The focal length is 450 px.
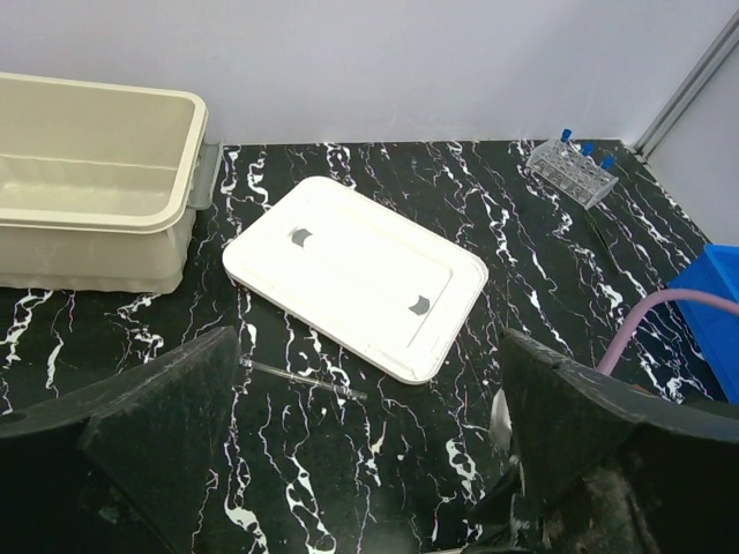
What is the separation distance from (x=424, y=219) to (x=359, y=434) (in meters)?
0.33

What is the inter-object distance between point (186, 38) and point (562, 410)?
0.63m

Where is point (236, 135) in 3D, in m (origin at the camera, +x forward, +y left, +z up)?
(0.688, 0.207, 0.224)

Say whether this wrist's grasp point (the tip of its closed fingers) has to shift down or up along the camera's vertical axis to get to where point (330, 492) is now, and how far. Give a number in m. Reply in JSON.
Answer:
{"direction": "down", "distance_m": 0.179}

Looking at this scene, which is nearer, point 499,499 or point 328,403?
point 499,499

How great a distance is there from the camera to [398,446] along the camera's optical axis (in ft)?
1.50

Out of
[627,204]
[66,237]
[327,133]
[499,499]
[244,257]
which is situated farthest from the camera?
[627,204]

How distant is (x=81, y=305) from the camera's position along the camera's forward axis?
49.4 cm

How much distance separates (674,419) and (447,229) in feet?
1.96

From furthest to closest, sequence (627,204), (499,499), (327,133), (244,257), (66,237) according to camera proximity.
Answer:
1. (627,204)
2. (327,133)
3. (244,257)
4. (66,237)
5. (499,499)

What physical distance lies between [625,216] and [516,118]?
0.824ft

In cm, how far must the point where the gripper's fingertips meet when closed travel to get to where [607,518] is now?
8.5

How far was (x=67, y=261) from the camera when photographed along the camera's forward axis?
0.45 metres

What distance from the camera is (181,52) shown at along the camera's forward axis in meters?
0.57

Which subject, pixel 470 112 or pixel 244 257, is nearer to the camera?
pixel 244 257

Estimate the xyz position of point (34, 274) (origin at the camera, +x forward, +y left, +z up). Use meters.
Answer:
(0.467, 0.354, 0.008)

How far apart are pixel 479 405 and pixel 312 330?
0.21 metres

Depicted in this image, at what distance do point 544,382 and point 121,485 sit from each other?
94 millimetres

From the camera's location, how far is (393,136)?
762 millimetres

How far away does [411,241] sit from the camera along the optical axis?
2.029ft

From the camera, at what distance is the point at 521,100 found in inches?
30.20

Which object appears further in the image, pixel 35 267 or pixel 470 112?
pixel 470 112

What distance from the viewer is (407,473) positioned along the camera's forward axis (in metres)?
0.44

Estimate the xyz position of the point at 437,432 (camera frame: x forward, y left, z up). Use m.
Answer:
(0.474, -0.070, -0.159)

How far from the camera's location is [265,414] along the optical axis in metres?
0.46

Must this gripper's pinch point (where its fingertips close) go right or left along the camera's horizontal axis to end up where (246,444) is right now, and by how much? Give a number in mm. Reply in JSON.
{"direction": "left", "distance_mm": 119}

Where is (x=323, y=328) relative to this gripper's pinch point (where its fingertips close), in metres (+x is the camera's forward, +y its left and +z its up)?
(0.360, 0.051, -0.034)
